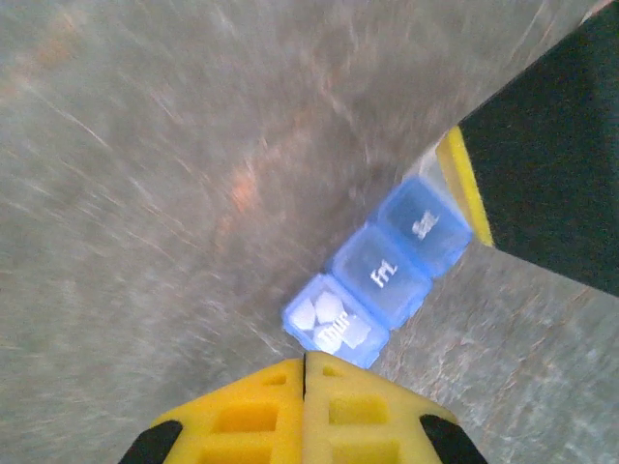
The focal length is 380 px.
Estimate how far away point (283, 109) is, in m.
0.178
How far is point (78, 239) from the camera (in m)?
0.157
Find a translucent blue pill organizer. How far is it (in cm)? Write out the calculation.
Position in the image: (330, 323)
Edges: (299, 294), (372, 362)
Size in the image = √((372 - 299)² + (362 - 294)²) = 100 px
Real size ≈ 4.2 cm
Depth = focal length · real size / size in the image = 380 · 4.2 / 100 = 16.0 cm
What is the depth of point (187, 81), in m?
0.171
